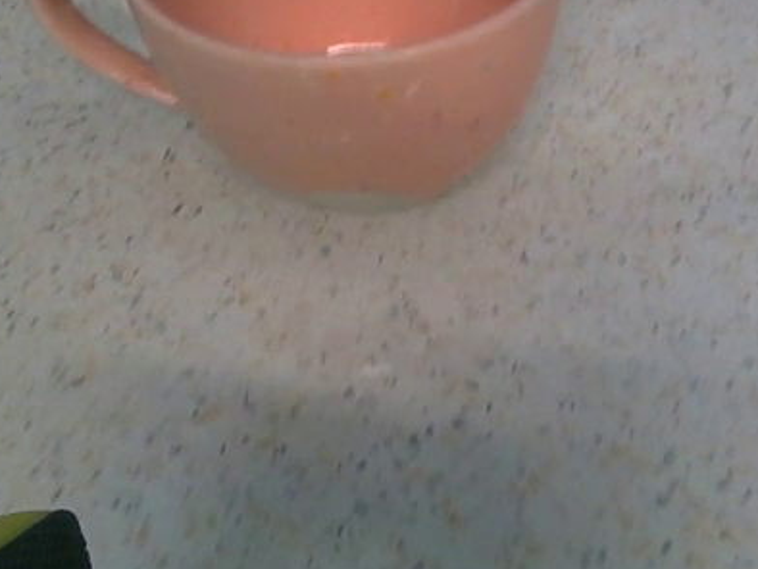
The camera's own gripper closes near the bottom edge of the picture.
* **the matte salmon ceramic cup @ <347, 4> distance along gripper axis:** 0.196 metres.
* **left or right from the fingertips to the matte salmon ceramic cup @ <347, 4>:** Left.
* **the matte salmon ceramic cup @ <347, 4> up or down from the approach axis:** Up.
